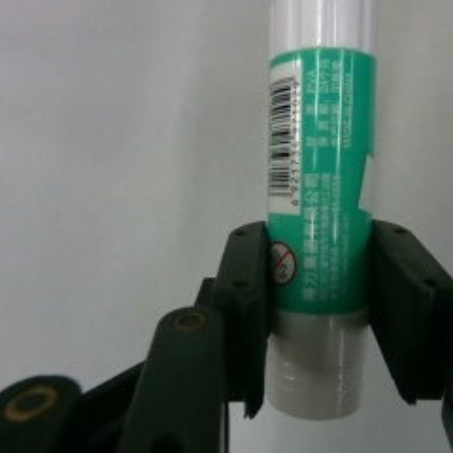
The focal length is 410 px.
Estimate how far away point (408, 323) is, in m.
0.071
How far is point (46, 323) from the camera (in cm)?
15.1
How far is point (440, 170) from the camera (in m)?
0.144
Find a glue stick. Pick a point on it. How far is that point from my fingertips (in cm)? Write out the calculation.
Where the fingertips would meet: pixel (317, 254), depth ~ 11.4 cm
Glue stick: pixel (323, 29), depth ~ 7.2 cm
Forward = object depth - fingertip depth = 7.2 - 11.4 = -4.2 cm
Right of the fingertips ~ -0.2 cm
Down from the fingertips ~ -4.2 cm
Distance = sqrt(forward**2 + right**2 + down**2) = sqrt((-4.2)**2 + (-0.2)**2 + (-4.2)**2) = 5.9 cm
